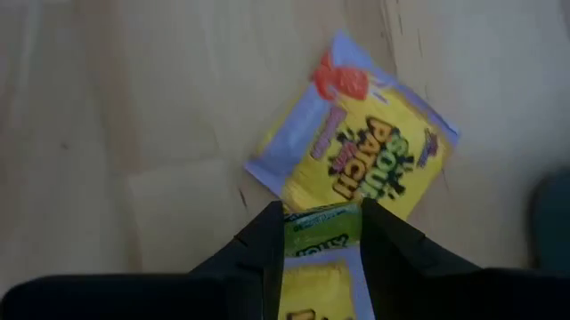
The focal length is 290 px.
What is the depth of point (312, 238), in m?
0.094
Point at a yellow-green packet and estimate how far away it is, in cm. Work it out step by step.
Pixel: (322, 225)
Edges: (318, 212), (325, 249)
Size in the image = sqrt((325 - 318)^2 + (249 - 212)^2) = 38 px
Actual size: about 1.3 cm
Depth = focal length * actual size / size in the image = 290 * 1.3 / 38 = 9.9 cm
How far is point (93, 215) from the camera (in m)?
0.120
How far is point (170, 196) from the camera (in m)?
0.125
